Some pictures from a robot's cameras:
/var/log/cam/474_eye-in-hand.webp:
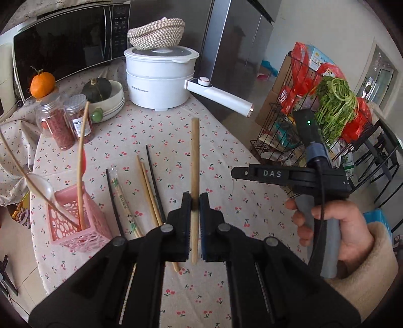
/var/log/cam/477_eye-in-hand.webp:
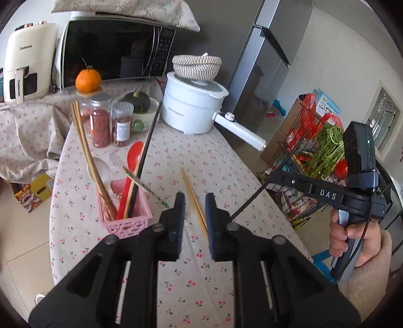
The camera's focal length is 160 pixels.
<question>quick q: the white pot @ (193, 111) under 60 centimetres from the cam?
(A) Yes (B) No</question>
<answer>A</answer>
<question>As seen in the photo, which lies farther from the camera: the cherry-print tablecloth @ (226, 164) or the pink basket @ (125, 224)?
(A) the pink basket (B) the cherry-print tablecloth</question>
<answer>B</answer>
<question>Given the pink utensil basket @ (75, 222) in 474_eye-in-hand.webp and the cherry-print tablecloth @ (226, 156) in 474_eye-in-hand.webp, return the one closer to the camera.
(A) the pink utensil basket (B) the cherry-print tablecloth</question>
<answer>A</answer>
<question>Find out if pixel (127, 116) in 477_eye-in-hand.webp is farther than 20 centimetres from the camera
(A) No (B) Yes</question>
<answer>B</answer>
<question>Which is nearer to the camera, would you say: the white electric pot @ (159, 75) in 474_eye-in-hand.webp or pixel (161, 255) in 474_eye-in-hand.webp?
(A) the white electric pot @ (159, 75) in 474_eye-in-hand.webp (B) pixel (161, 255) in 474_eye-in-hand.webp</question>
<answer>B</answer>
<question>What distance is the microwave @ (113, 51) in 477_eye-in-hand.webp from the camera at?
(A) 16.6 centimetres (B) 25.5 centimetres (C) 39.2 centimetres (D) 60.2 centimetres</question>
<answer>C</answer>
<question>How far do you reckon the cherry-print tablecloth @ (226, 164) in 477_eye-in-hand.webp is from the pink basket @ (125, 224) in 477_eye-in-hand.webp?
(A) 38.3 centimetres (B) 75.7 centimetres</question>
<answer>A</answer>
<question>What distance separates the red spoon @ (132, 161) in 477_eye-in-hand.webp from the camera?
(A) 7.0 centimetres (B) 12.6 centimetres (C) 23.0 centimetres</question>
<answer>C</answer>
